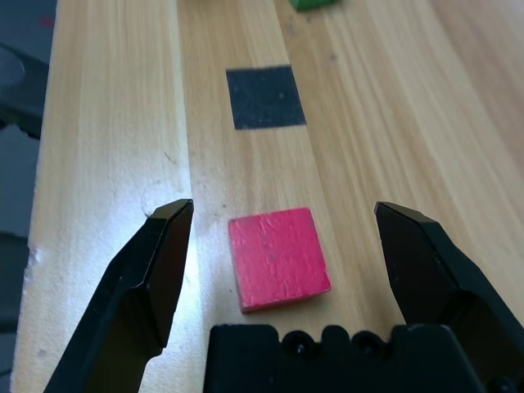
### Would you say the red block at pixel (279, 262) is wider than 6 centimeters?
no

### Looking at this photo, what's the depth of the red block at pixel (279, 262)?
14.7 centimeters

